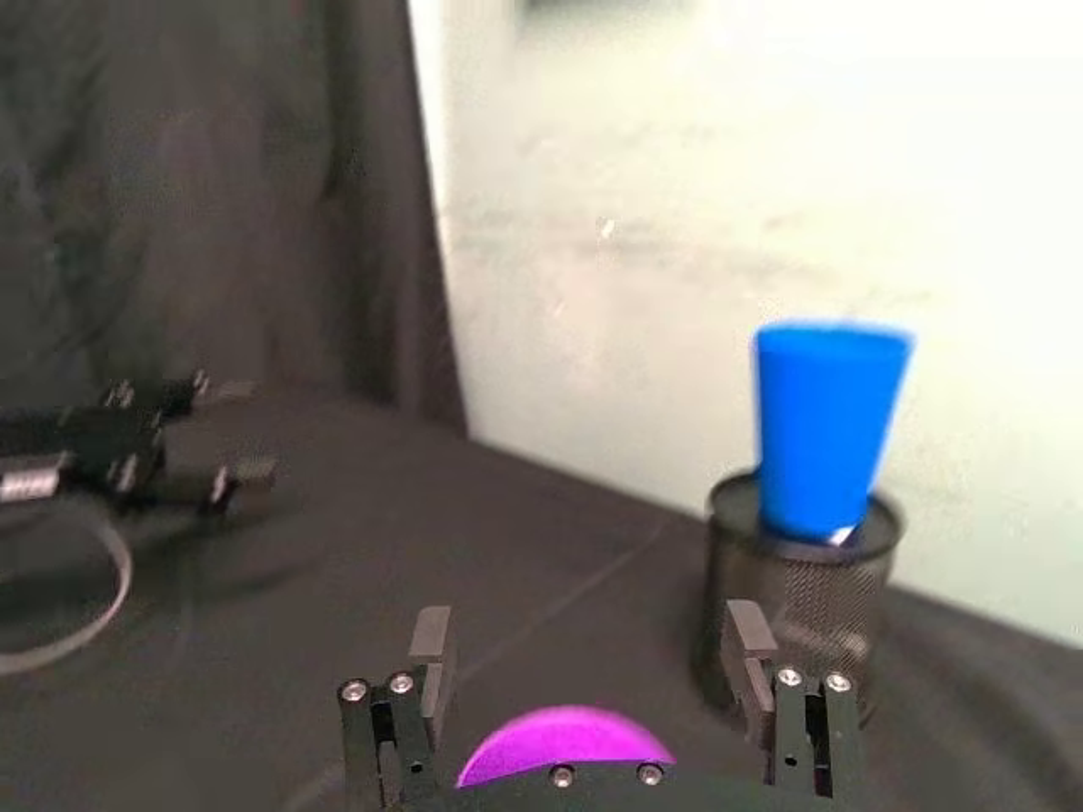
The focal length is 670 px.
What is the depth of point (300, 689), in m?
0.334
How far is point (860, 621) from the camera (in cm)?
28.1
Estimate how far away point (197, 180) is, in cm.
75.5
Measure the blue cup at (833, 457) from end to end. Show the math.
Real size ≈ 9.8 cm
Endpoints: (833, 325), (833, 540)
Size in pixels = 540 - 325 = 215 px
